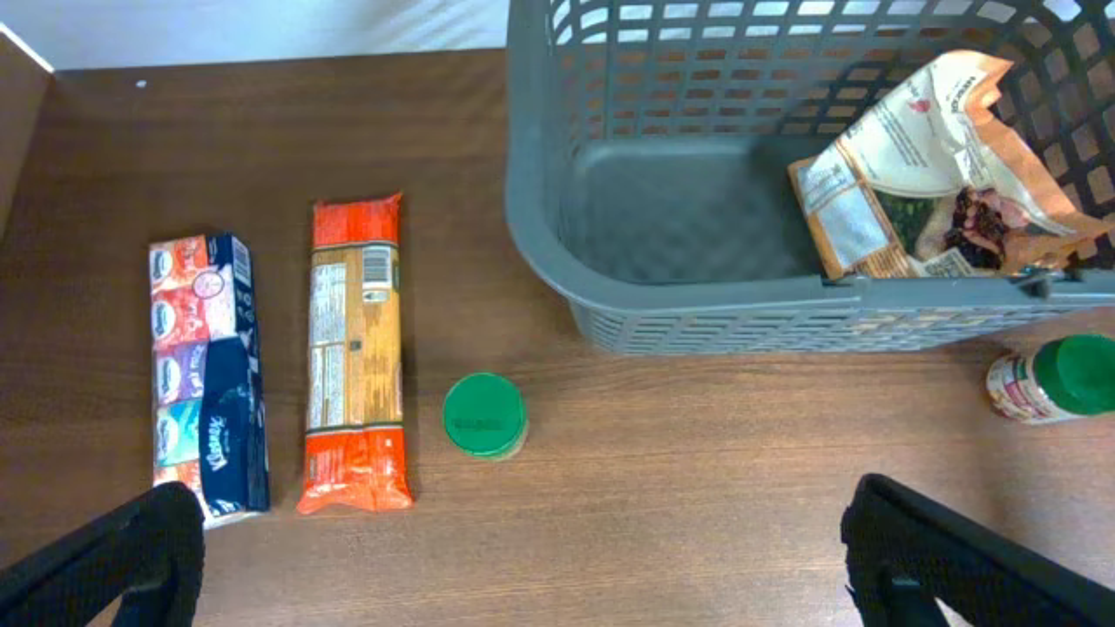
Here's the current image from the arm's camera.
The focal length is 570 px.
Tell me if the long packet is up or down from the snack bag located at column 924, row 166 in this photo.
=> down
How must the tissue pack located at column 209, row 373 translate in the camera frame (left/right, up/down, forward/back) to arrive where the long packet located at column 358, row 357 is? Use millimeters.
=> right by 121 millimeters; up by 12 millimeters; forward by 28 millimeters
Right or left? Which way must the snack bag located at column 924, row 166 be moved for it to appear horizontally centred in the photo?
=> left
